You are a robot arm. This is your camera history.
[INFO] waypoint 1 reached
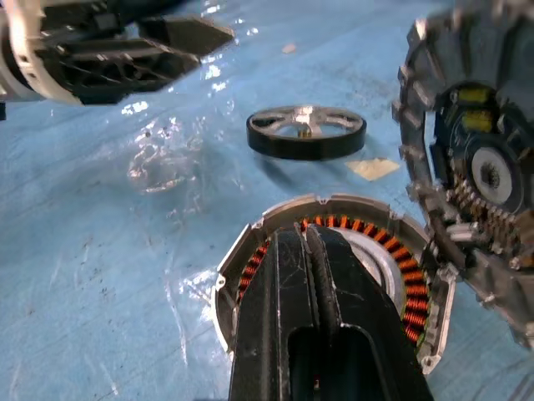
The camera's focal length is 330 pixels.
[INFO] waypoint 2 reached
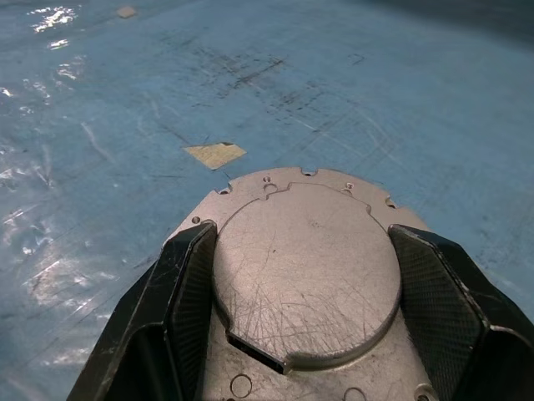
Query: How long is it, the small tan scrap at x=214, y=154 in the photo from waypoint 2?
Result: Probably 2.8 centimetres.
